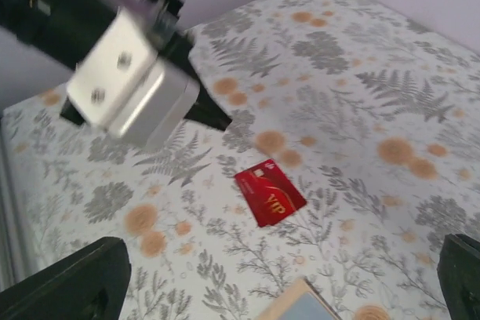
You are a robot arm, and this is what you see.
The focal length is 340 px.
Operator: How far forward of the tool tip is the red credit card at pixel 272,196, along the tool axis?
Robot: 0.277 meters.
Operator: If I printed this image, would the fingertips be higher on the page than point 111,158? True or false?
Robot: False.
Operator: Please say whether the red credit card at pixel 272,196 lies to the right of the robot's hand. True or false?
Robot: False
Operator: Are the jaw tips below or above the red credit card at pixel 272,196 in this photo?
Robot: Below.
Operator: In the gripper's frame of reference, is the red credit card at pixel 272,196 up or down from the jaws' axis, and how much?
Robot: 0.179 meters down.
